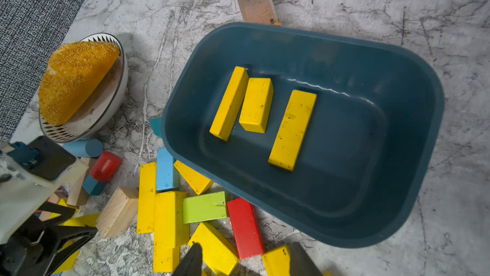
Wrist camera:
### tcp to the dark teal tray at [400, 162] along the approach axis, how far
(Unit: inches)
The dark teal tray at [400, 162] is 2.8 in ahead.

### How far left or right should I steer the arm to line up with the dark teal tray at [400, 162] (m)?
From here, 0.131 m right.

